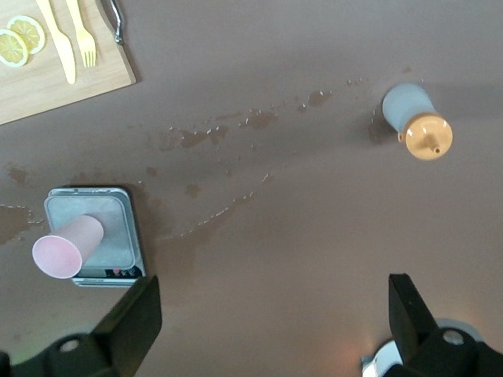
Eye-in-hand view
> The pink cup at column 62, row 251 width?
Approx. 6.8cm.
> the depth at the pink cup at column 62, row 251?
Approx. 57.5cm.
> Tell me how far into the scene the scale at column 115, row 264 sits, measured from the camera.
Approx. 68.9cm.
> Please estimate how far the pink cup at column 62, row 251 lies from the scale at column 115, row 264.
Approx. 12.9cm.
